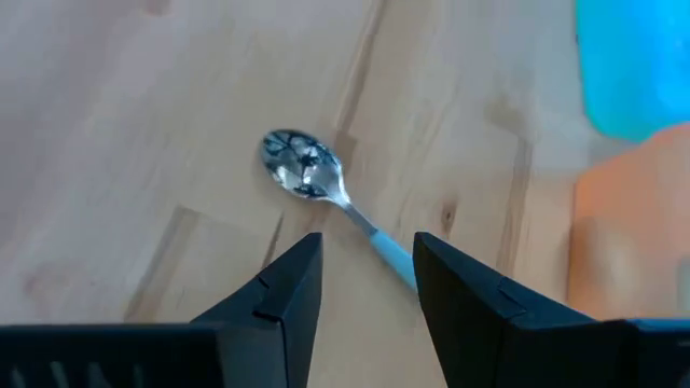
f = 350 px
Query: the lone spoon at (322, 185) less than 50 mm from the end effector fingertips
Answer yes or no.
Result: No.
